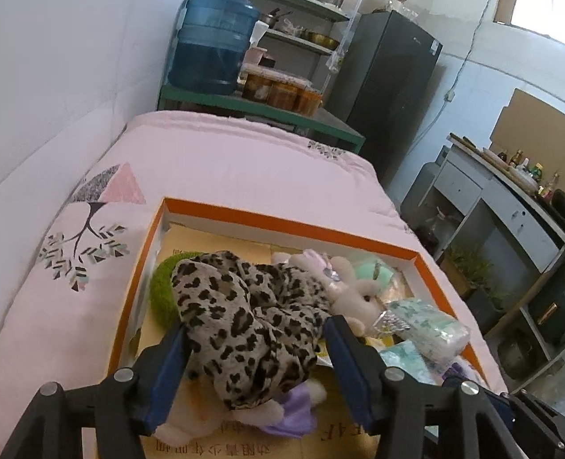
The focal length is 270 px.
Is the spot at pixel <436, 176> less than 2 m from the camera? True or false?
true
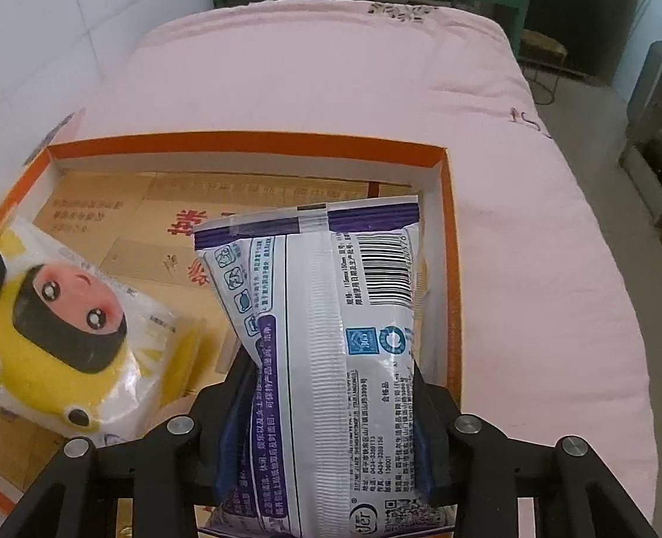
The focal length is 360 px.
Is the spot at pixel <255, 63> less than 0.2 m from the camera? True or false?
false
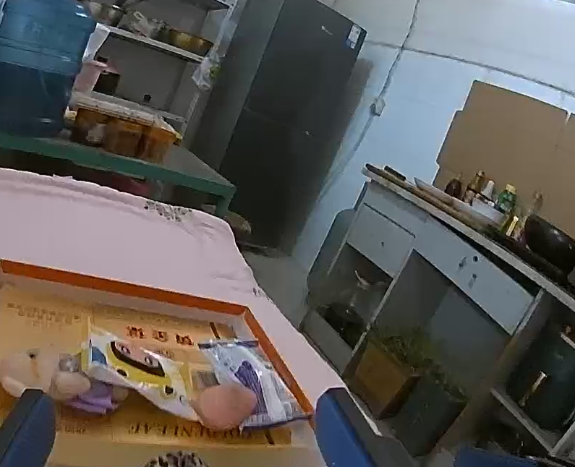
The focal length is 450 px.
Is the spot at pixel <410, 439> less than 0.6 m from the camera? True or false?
false
